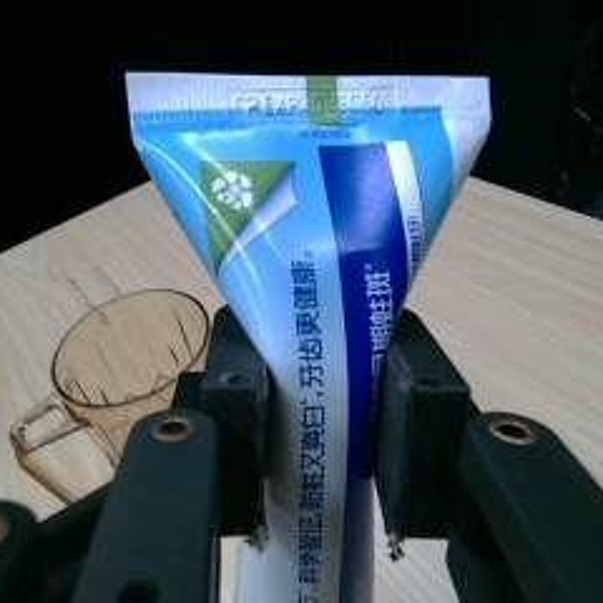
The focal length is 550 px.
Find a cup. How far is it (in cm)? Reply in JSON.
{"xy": [134, 342], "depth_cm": 29.3}
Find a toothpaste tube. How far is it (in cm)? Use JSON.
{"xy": [307, 169], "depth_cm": 8.3}
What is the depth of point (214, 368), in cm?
8.1
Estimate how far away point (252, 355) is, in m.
0.084
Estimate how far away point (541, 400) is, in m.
0.301
